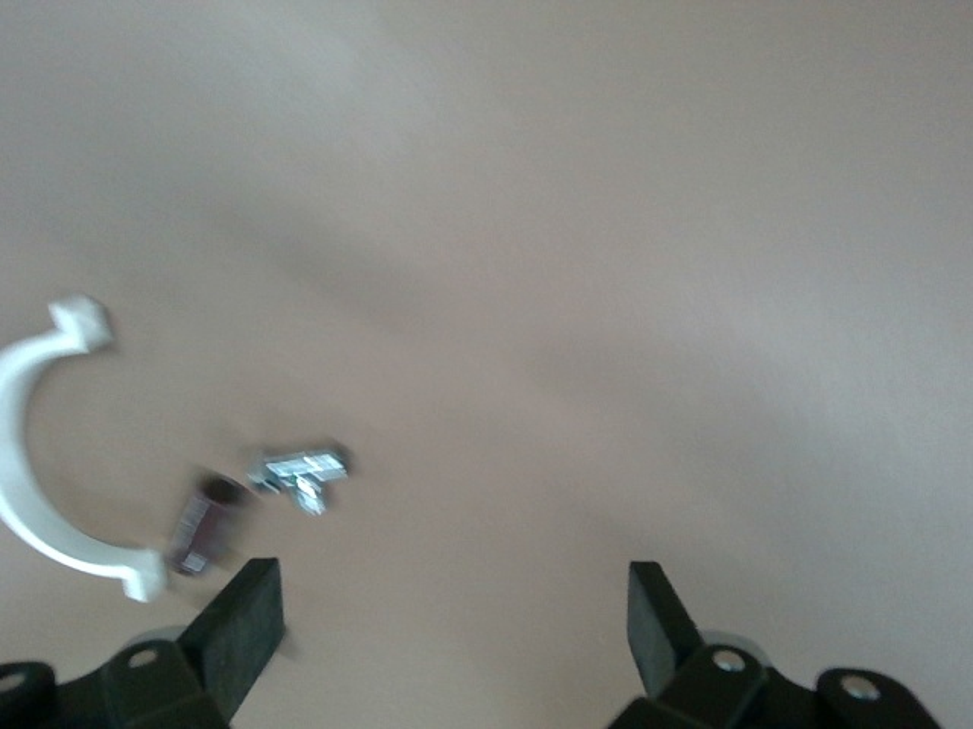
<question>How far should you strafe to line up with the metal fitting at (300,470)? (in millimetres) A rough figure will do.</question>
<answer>109 mm to the left.</answer>
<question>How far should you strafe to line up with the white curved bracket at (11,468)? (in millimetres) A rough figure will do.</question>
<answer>306 mm to the left.</answer>
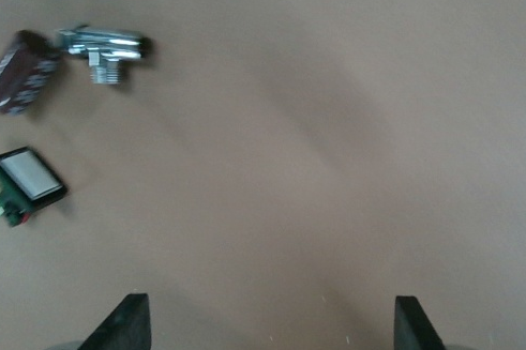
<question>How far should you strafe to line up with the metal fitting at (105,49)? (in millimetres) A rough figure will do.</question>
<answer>117 mm to the left.</answer>
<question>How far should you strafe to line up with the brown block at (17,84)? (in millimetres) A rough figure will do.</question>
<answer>188 mm to the left.</answer>
